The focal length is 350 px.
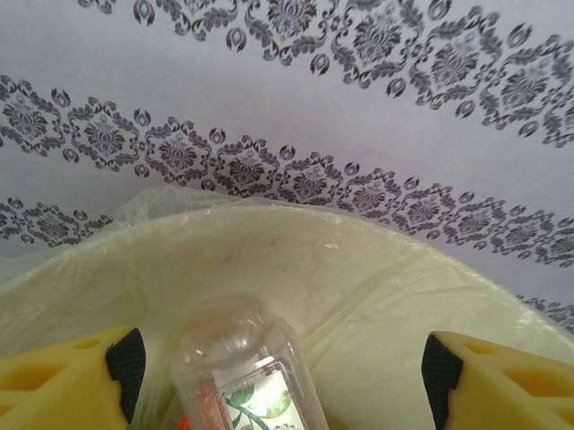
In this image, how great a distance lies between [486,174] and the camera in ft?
1.03

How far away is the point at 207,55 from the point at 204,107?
0.04 metres

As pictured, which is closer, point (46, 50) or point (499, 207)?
point (46, 50)

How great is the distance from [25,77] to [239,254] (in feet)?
0.73

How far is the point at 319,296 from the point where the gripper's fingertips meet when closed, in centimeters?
10.2

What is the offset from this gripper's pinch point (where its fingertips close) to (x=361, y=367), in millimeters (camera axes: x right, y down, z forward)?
(49, 58, 122)

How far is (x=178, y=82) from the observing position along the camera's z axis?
0.26 metres

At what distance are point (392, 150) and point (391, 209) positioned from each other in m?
0.07

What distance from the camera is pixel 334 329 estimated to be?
0.21m

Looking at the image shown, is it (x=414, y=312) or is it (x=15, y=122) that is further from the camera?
(x=15, y=122)

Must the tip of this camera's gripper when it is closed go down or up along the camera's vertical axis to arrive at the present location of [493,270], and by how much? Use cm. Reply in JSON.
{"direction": "down", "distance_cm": 2.9}

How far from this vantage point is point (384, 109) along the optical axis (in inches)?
10.67

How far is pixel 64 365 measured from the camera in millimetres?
70

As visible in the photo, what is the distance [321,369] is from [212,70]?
21.7 cm

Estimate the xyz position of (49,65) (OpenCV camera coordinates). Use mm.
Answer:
(-164, -108, 247)

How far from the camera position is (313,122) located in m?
0.28

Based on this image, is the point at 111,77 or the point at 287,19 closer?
the point at 287,19

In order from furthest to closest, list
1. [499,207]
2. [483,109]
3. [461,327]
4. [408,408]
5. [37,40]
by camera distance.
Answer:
[499,207], [483,109], [37,40], [408,408], [461,327]

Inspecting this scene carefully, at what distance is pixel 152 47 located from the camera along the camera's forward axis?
238mm

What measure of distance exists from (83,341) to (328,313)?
144 millimetres

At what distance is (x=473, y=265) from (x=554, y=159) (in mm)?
153

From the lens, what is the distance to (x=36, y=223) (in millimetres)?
364

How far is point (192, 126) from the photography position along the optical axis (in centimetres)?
28.3

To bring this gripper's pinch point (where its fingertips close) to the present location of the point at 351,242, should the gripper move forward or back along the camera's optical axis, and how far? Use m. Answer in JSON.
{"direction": "forward", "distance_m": 0.075}

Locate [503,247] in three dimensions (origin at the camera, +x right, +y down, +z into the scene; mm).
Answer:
(247, 33, 388)

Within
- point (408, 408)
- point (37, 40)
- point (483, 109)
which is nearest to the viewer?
point (408, 408)

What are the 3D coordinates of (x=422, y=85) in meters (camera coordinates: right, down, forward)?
(0.104, -0.097, 0.256)
